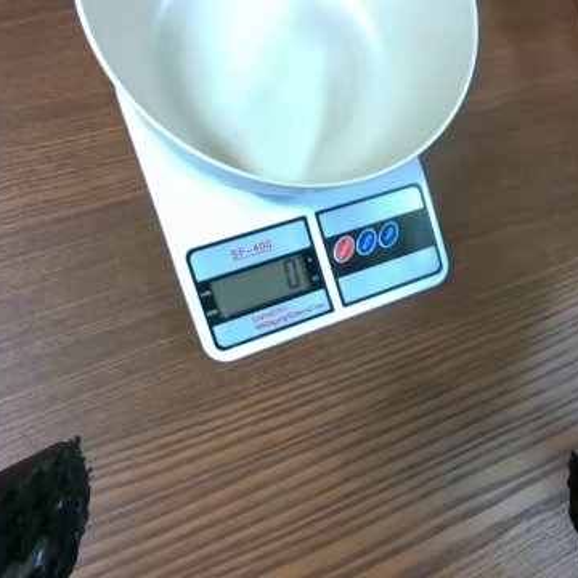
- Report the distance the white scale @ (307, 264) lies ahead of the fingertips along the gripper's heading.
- 195 mm
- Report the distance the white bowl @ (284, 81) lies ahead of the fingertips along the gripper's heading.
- 226 mm
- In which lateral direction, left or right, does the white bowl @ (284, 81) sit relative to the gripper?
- Left
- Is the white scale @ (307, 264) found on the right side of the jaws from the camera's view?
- No
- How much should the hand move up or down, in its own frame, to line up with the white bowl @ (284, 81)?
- Up by 50 mm
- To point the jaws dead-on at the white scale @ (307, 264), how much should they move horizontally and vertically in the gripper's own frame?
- Left by 19 mm, down by 42 mm
